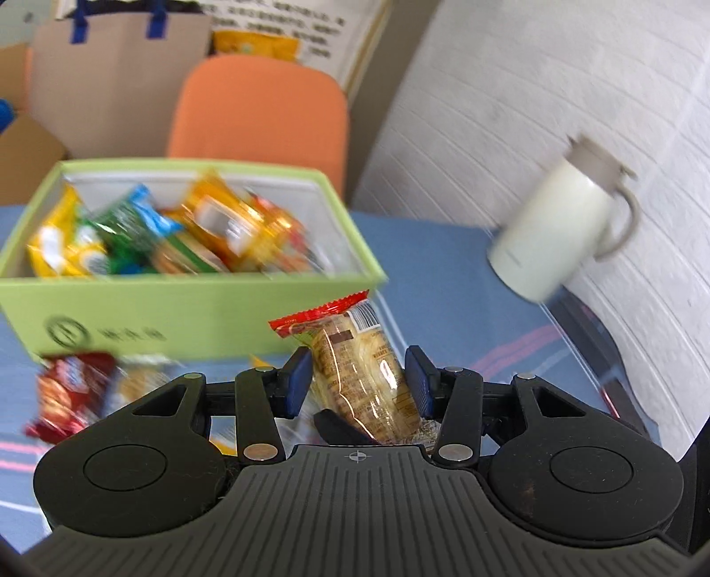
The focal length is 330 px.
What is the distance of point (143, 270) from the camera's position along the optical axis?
0.658 feet

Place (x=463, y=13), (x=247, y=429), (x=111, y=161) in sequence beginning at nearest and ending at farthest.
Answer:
(x=247, y=429) → (x=111, y=161) → (x=463, y=13)

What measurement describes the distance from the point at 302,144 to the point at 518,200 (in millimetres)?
451

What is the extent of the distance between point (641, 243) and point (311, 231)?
19.77 inches

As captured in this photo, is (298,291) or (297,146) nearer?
(298,291)

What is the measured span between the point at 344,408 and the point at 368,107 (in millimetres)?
1033

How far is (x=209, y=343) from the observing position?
0.217 metres

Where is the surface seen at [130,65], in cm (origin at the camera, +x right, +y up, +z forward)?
(-46.2, 42.8, 43.5)

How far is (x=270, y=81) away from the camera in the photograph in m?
0.533

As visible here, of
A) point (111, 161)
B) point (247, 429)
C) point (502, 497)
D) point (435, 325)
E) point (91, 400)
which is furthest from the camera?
point (435, 325)

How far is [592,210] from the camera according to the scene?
1.235ft

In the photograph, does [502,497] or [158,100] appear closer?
[502,497]

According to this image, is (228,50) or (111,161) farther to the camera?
(228,50)

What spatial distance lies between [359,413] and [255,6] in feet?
3.114

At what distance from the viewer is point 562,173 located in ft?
1.297

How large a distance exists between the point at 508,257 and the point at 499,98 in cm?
40.4

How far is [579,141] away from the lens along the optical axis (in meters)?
0.376

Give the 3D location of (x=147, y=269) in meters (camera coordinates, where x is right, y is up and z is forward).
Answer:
(-0.153, 0.007, 0.202)

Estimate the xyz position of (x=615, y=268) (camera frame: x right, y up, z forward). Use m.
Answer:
(0.422, 0.019, 0.433)

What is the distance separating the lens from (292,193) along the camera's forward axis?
1.101 feet

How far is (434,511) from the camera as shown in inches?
1.70

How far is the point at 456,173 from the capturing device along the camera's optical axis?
753 mm

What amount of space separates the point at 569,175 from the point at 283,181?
0.381 metres
